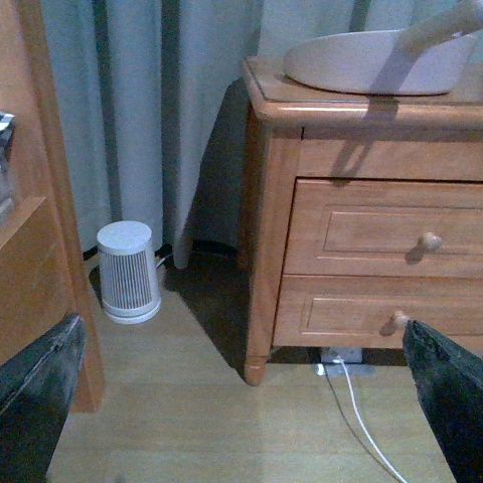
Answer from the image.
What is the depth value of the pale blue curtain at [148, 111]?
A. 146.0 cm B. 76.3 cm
B. 76.3 cm
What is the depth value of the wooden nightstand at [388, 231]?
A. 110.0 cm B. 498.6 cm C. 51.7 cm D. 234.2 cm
C. 51.7 cm
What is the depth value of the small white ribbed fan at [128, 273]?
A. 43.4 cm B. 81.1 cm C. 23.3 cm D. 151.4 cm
B. 81.1 cm
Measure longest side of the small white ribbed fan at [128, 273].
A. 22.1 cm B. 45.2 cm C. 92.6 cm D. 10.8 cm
A. 22.1 cm
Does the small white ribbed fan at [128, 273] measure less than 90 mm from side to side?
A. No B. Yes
A. No
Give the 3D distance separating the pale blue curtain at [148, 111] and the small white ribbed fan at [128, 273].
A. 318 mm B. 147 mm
A. 318 mm
